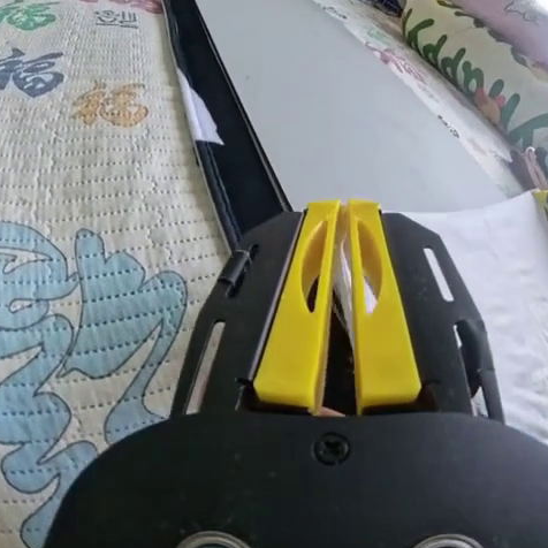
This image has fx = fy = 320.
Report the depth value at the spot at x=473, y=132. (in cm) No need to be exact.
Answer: It's roughly 108 centimetres from the lens.
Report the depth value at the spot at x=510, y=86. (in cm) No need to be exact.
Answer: It's roughly 125 centimetres from the lens.
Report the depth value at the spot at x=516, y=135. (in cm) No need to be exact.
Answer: It's roughly 132 centimetres from the lens.
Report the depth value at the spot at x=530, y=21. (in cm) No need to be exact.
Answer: It's roughly 113 centimetres from the lens.
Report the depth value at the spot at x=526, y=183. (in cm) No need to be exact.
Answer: It's roughly 100 centimetres from the lens.
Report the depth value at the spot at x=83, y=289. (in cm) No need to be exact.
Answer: It's roughly 29 centimetres from the lens.
